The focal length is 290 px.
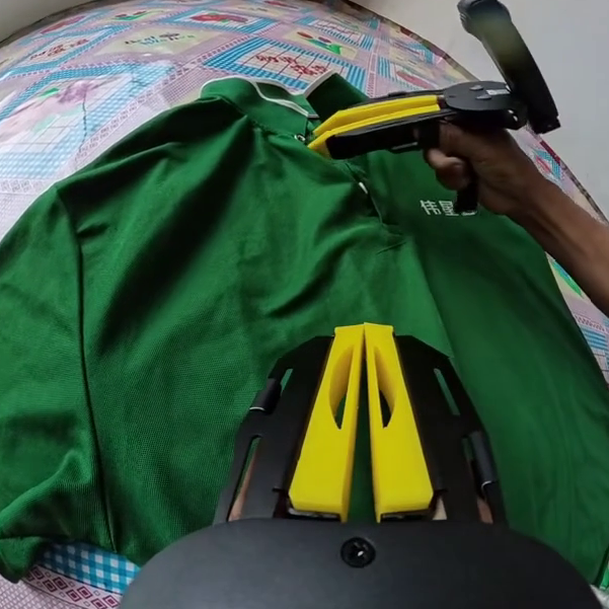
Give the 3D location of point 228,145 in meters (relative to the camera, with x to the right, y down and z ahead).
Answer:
(-0.070, -0.137, 0.228)

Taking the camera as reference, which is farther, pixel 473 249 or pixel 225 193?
pixel 473 249

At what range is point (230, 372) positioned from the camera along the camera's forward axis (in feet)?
0.51

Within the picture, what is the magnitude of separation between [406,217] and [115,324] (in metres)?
0.26

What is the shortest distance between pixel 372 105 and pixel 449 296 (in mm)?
172

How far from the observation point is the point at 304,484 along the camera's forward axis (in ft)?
0.20

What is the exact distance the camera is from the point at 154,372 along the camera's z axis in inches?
5.68

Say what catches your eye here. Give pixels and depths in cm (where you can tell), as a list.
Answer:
- patterned bedsheet (30, 101)
- green t-shirt (182, 296): 16.9 cm

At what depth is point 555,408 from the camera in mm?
196

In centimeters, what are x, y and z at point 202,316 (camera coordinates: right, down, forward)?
(-6.1, 0.6, 16.6)

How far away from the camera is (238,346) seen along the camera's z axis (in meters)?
0.16

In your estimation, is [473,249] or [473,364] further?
[473,249]

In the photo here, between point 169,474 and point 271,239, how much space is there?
160 millimetres

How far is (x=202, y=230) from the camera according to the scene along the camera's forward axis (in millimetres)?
191

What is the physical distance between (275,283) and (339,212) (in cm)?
8.4

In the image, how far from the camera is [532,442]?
17.4 centimetres

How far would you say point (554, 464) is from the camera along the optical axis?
0.546 feet
